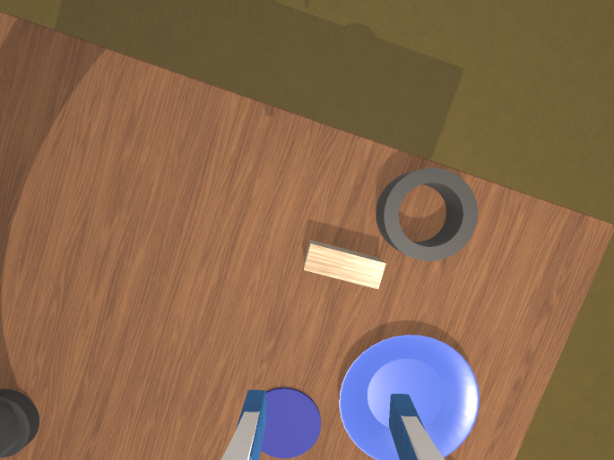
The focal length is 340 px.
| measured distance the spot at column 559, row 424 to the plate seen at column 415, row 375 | 115 centimeters |
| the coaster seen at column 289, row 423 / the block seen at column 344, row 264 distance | 25 centimeters |
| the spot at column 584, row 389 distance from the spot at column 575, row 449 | 22 centimeters |
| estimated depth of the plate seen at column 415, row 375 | 46 centimeters |
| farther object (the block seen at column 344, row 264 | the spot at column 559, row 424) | the spot at column 559, row 424 |
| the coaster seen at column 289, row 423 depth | 47 centimeters |
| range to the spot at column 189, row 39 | 107 centimeters |
